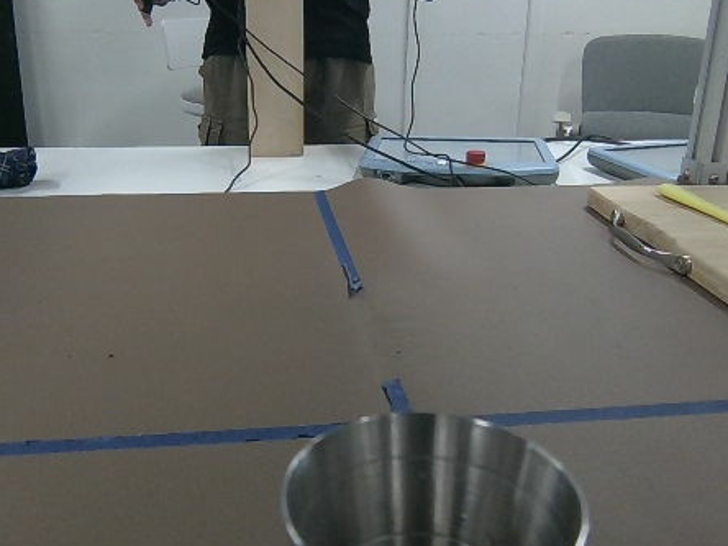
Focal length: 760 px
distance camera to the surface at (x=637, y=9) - 2.7 m.
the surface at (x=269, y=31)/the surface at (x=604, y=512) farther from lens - The surface at (x=269, y=31).
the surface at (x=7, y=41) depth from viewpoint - 2.2 m.
